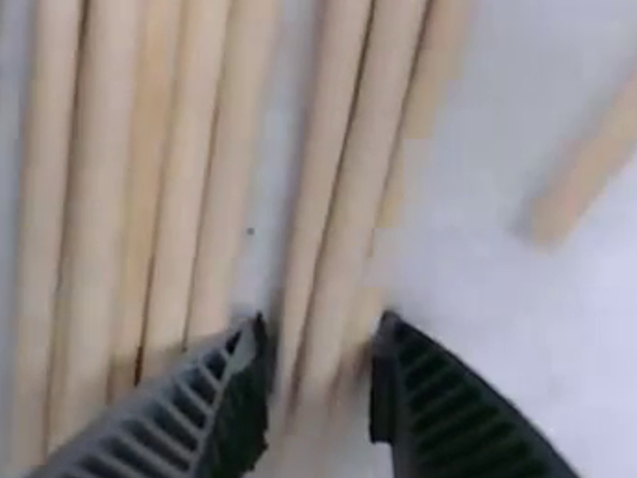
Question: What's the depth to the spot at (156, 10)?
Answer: 4.3 in

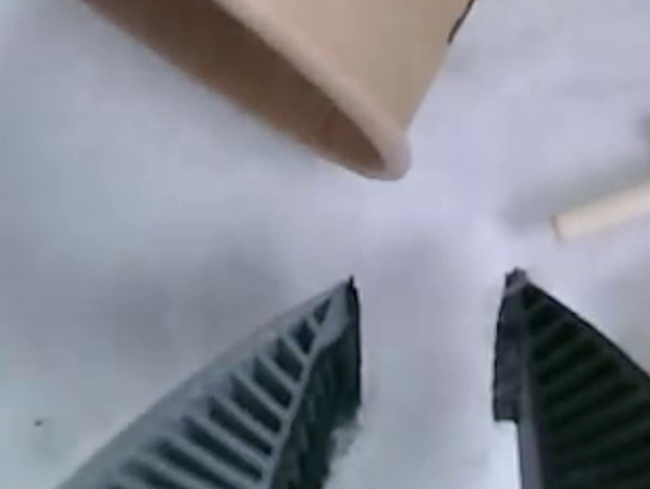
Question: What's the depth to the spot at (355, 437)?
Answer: 5.4 in

